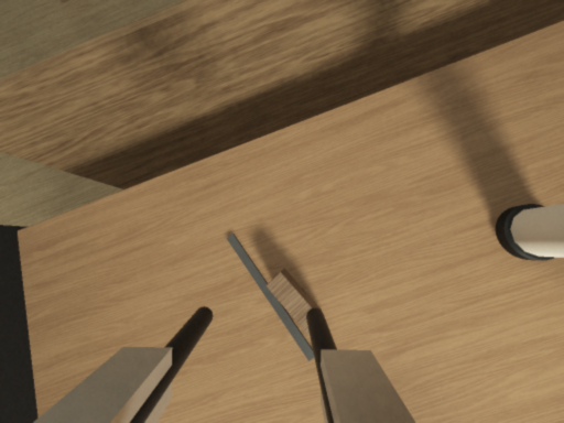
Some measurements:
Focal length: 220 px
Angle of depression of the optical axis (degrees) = 79
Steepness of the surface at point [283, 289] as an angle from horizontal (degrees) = 0
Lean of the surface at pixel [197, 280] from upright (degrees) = 90
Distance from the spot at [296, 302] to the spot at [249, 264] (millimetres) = 115
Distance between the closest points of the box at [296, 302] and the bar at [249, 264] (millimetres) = 10
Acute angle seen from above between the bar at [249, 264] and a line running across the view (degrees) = 54
